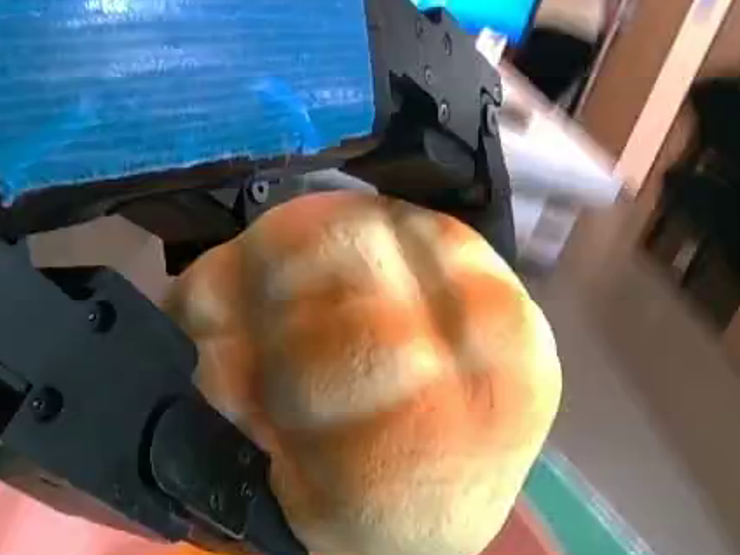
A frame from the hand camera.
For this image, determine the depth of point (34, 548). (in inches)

8.2 in

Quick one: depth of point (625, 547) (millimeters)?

376 mm

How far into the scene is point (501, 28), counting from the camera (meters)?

1.278 m

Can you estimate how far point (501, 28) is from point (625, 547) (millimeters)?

1100 mm

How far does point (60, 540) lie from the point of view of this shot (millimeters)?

217 mm

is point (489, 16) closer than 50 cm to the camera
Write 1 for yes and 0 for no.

0

